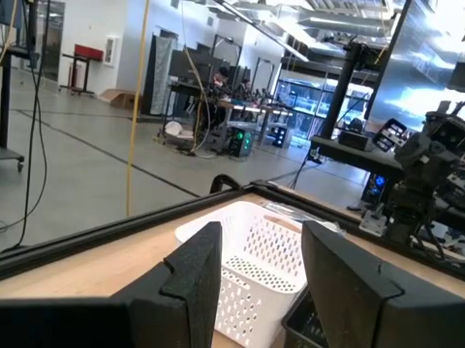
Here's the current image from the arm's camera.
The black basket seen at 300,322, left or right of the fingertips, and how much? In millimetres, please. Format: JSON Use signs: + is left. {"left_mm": -62}
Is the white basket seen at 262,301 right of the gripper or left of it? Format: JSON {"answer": "right"}
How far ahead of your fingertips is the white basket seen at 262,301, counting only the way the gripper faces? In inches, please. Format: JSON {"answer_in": 5.2}
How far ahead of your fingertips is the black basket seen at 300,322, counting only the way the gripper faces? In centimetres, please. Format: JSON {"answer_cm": 16.1}
